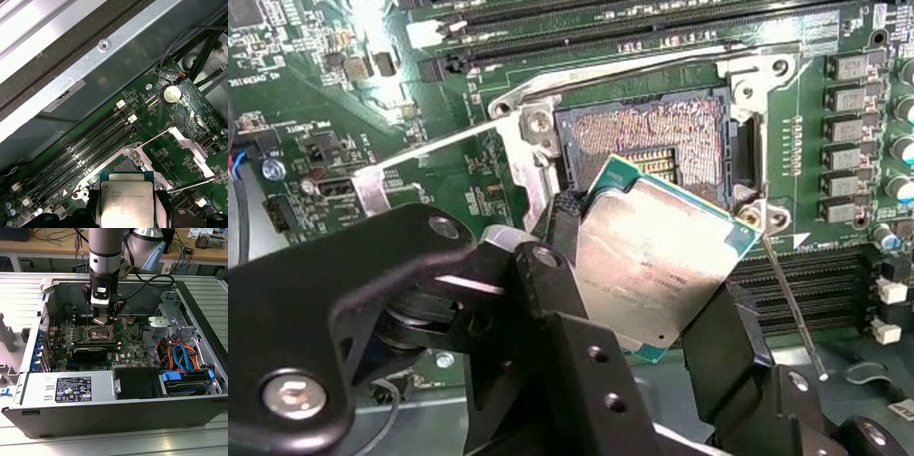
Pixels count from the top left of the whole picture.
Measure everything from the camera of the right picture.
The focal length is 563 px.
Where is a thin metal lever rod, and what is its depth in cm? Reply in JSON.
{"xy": [793, 305], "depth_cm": 22.4}
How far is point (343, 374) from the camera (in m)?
0.070
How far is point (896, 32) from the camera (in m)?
0.179
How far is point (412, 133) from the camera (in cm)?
19.5
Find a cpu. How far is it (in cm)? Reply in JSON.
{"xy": [651, 258], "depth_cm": 14.9}
